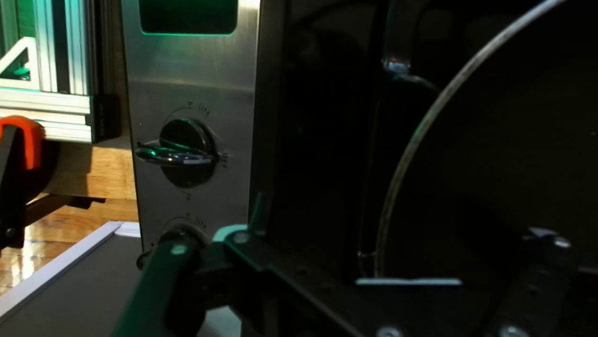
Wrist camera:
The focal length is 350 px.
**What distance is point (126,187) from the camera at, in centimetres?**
Approximately 32.2 cm

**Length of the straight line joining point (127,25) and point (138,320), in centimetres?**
Approximately 21.7 cm

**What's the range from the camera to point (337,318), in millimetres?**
Approximately 72 mm

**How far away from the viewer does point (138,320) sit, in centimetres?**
Approximately 8.0 cm

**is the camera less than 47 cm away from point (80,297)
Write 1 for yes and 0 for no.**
0

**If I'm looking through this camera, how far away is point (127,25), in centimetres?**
Approximately 23.4 cm

